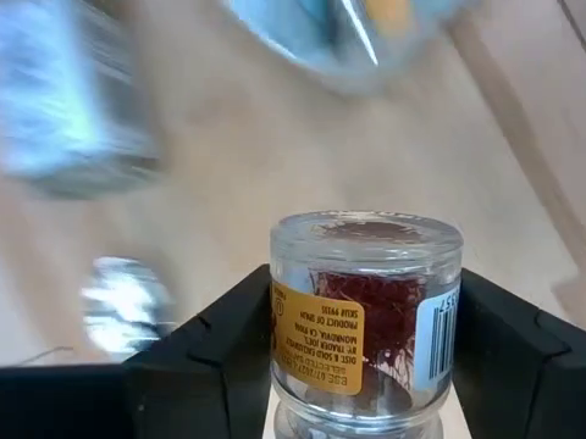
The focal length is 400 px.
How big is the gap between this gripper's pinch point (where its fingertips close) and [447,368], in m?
0.035

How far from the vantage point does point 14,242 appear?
0.707ft

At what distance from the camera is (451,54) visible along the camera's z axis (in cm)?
16.1

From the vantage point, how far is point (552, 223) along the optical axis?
157 millimetres

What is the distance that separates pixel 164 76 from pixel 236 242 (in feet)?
0.280

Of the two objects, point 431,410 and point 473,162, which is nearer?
point 431,410

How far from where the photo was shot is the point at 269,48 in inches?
7.03

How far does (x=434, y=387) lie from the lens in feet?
0.242

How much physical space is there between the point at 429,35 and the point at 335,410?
0.504 ft

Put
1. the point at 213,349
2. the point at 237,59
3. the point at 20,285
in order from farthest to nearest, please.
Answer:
1. the point at 20,285
2. the point at 237,59
3. the point at 213,349

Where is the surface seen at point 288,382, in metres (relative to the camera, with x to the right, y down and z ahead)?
(-0.001, 0.032, 0.078)

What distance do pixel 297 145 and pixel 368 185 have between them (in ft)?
0.120

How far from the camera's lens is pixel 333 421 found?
0.072 metres

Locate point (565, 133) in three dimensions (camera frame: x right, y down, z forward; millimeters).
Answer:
(113, -36, 154)

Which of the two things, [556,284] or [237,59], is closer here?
[556,284]

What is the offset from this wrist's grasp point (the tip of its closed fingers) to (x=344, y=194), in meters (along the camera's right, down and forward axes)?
(0.004, -0.029, 0.068)

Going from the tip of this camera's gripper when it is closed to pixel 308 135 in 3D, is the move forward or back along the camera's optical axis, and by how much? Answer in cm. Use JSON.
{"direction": "forward", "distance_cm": 7.0}

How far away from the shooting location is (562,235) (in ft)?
0.512

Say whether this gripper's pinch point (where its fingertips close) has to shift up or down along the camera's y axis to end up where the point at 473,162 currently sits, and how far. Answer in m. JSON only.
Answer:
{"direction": "up", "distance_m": 0.042}

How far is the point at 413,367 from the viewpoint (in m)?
0.071

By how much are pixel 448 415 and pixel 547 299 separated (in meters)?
0.067

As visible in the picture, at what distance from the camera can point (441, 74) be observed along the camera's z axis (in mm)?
163

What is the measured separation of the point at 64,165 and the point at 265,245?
86 mm

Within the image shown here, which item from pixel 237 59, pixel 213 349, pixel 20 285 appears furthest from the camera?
pixel 20 285

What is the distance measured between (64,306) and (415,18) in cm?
21.8

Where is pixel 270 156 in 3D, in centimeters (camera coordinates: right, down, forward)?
(-1.0, -2.9, 18.2)

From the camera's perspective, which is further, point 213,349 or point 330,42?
point 330,42
